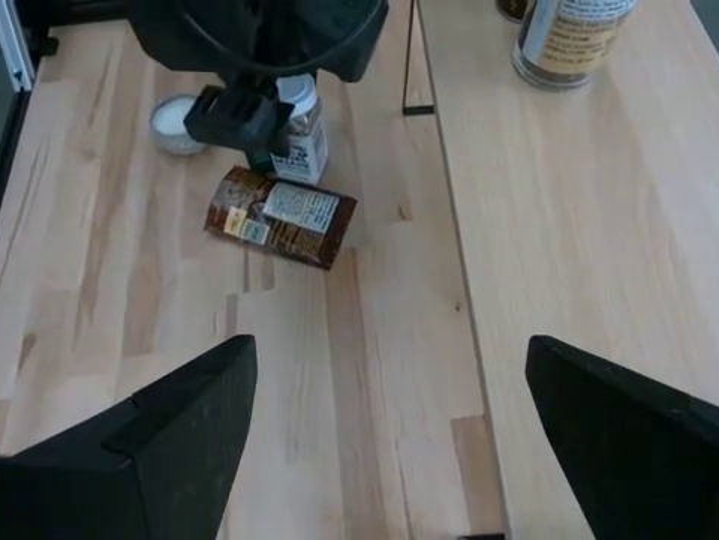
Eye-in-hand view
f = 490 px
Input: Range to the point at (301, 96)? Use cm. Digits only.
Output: 38.1
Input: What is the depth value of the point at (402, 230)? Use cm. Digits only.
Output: 44.8
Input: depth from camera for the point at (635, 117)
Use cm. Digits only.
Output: 31.0
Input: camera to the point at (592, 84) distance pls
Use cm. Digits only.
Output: 32.4
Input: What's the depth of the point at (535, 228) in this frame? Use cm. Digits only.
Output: 27.7
